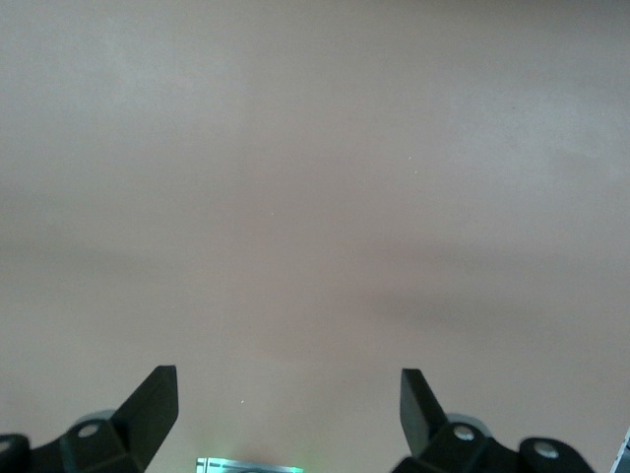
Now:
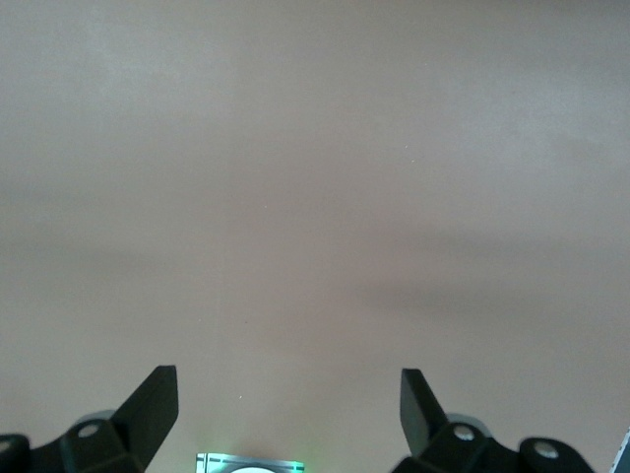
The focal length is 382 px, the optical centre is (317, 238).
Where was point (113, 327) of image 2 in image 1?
[118, 330]
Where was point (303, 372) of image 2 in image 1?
[304, 378]
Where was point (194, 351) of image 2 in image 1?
[197, 354]
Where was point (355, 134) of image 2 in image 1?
[360, 145]
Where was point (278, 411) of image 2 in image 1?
[278, 416]
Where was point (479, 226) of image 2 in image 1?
[479, 236]
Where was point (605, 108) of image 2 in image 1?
[601, 125]
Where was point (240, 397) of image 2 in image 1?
[241, 402]
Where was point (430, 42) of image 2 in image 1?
[434, 59]
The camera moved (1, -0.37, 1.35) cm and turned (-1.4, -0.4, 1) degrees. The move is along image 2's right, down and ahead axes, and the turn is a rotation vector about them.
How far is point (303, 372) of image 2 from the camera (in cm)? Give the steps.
Same point in image 1: (304, 378)
Lens distortion: small
With the camera's turn undone = (304, 378) rotated by (1.4, 0.4, -1) degrees = (309, 368)
Parallax in x = 309 − 303 = 6 px, too small to triangulate
Estimated depth ≈ 63.6 cm
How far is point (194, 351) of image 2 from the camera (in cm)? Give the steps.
Same point in image 1: (197, 354)
Lens distortion: small
With the camera's turn undone = (197, 354) rotated by (1.4, 0.4, -1) degrees = (203, 346)
Parallax in x = 203 − 194 = 9 px, too small to triangulate
Estimated depth ≈ 62.4 cm
